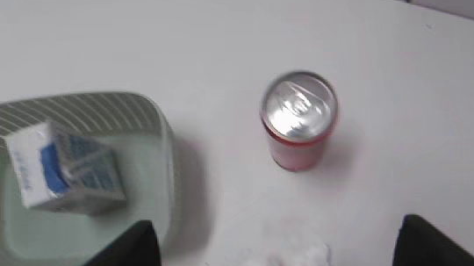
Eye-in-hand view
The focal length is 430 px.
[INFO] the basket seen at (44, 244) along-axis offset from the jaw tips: 266 mm
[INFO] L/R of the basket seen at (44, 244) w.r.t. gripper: left
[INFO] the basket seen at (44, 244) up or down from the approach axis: down
